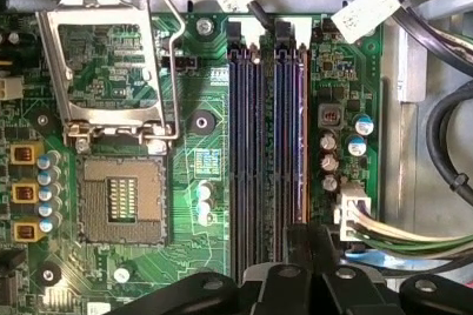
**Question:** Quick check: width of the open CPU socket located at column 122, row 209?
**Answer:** I'd put it at 40 mm.

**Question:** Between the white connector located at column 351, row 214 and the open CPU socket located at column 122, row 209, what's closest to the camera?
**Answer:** Closer: the white connector

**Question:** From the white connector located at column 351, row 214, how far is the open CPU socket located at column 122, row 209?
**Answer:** roughly 107 mm

